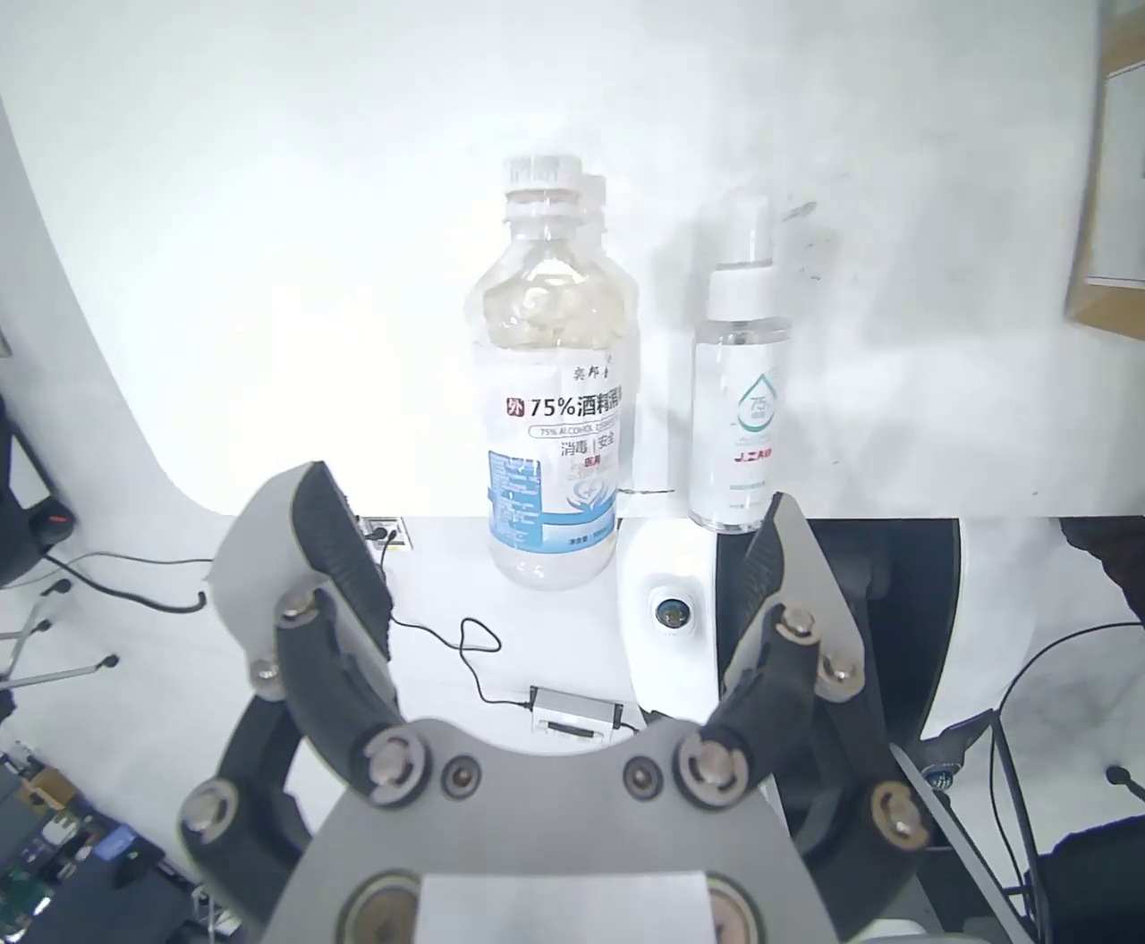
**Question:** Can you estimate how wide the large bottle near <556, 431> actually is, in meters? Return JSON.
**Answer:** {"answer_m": 0.063}

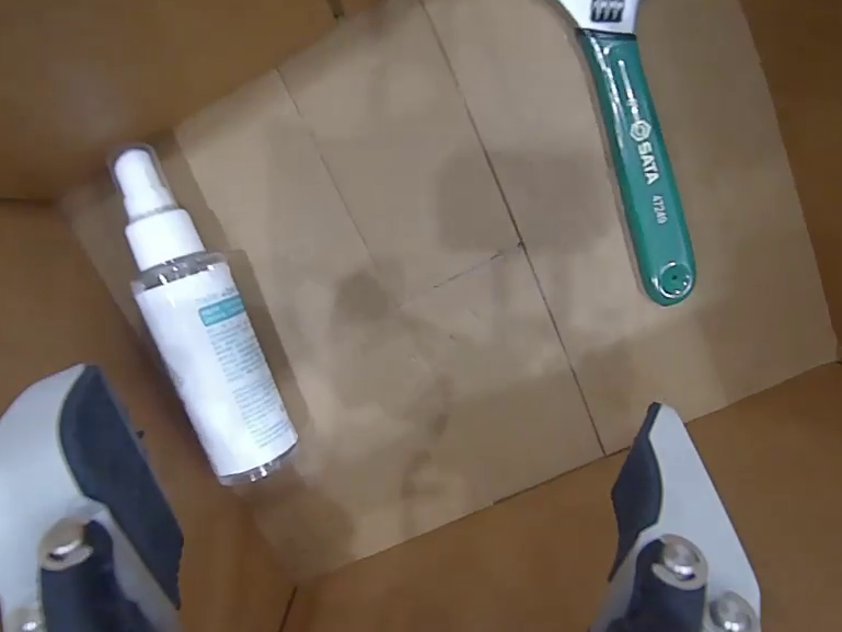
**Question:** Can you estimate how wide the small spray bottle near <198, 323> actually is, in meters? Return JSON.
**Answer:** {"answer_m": 0.039}

